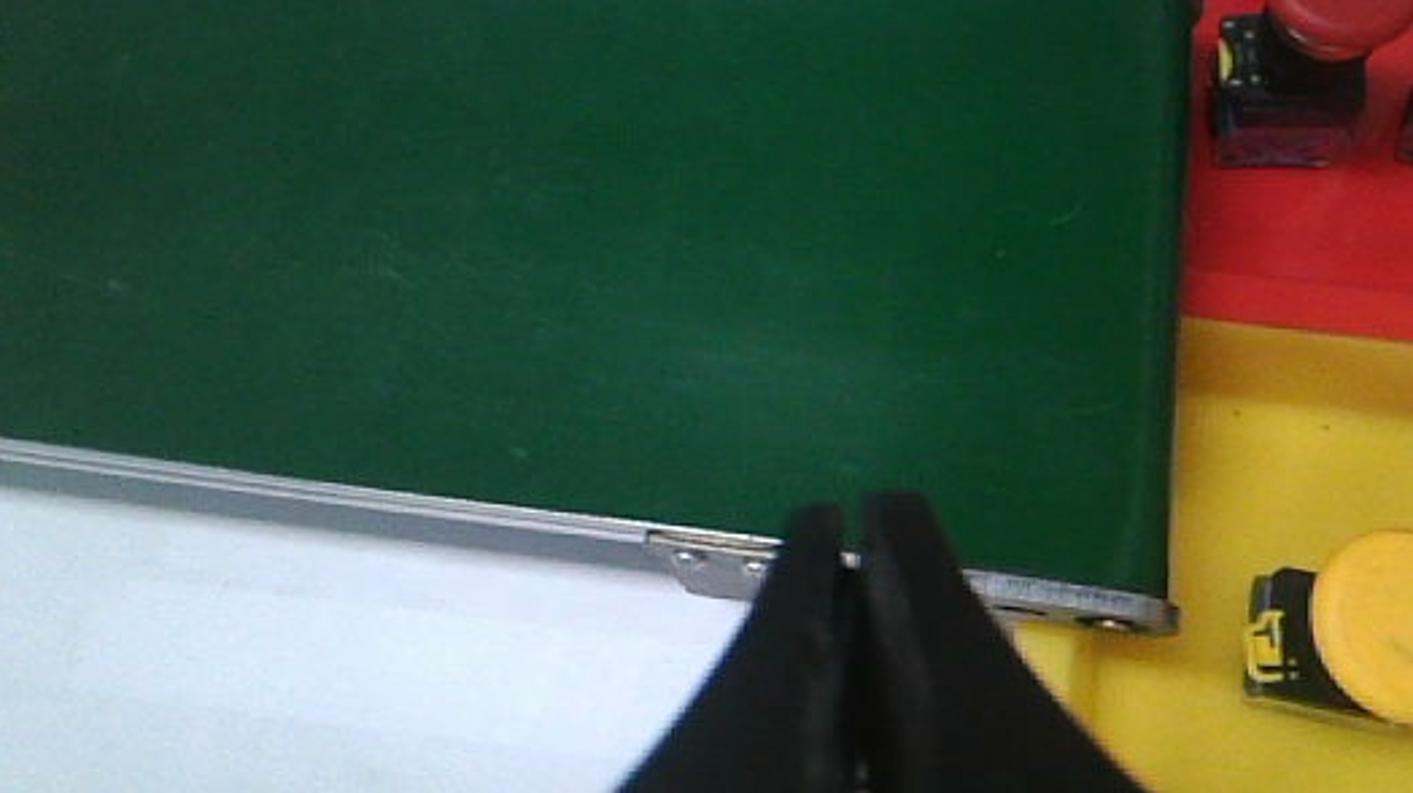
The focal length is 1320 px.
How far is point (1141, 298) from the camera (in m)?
0.299
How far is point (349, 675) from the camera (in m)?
0.341
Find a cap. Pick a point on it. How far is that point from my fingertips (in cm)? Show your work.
Where the fingertips would meet: pixel (879, 608), depth ≈ 11.7 cm
Cap: pixel (1408, 627), depth ≈ 26.4 cm
Forward = object depth − fingertip depth = 26.4 − 11.7 = 14.7 cm
Right of the fingertips ≈ 10.8 cm
Down from the fingertips ≈ 4.4 cm
Total distance = √(forward² + right² + down²) = √(14.7² + 10.8² + 4.4²) = 18.8 cm
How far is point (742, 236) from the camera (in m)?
0.308
